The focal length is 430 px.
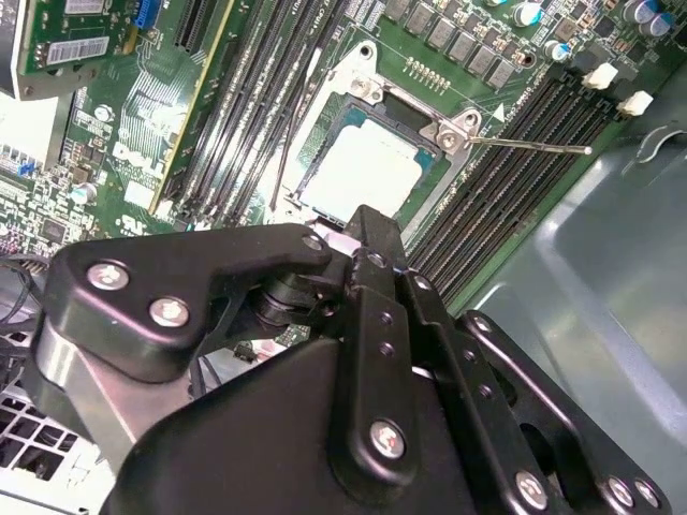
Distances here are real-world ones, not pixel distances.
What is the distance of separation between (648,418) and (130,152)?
0.24m

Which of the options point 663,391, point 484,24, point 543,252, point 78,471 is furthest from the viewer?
point 78,471

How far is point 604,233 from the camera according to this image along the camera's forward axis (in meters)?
0.18

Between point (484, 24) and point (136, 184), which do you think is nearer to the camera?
point (484, 24)

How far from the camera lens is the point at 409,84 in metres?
0.19

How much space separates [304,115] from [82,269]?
0.477 ft

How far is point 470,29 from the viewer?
177mm

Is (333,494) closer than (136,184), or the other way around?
(333,494)

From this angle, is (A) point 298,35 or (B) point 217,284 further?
(A) point 298,35

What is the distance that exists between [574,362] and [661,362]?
3.3 centimetres

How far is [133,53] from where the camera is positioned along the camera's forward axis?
186mm

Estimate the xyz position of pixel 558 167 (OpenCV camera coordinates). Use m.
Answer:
(0.105, -0.042, 0.204)

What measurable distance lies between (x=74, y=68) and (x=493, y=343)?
0.17 m

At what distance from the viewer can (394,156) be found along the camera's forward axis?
0.650ft

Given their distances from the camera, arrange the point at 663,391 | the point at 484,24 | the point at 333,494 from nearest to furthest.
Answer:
the point at 333,494
the point at 663,391
the point at 484,24

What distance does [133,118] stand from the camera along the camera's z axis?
0.20 m

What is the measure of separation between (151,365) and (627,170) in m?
0.21

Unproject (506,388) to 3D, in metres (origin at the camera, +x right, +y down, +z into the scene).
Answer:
(0.043, 0.036, 0.112)

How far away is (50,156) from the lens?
205 millimetres

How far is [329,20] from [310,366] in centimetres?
15.3

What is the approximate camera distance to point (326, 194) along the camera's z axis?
0.686 feet

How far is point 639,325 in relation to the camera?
5.86 inches

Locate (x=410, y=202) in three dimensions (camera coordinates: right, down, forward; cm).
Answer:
(3.5, -2.6, 21.5)
